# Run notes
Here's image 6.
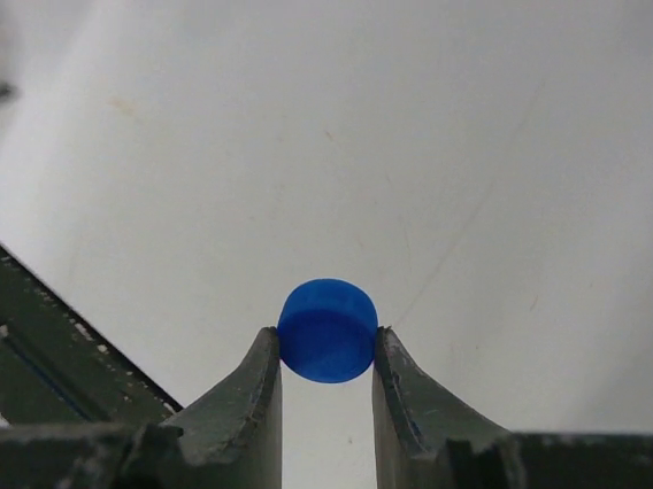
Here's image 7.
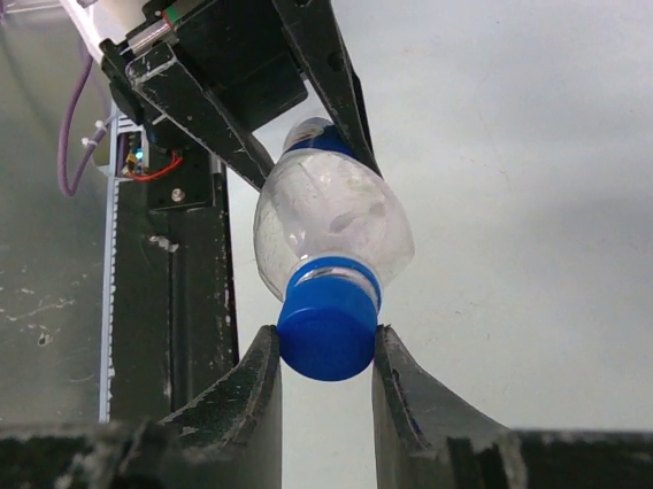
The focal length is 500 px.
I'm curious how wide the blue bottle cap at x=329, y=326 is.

Approximately 1.1 inches

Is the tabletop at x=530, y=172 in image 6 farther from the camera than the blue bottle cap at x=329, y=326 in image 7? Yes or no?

Yes

